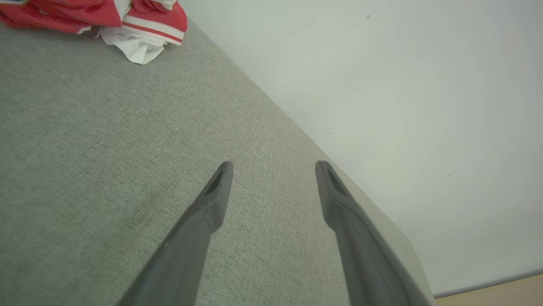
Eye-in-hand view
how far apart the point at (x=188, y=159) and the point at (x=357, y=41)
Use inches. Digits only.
19.8
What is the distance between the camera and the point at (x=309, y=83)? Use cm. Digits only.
55.4
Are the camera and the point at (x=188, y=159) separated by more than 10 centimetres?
Yep
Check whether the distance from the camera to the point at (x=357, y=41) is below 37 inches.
Yep
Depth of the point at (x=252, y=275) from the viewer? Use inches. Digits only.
7.0
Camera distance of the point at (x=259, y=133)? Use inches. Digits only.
11.7
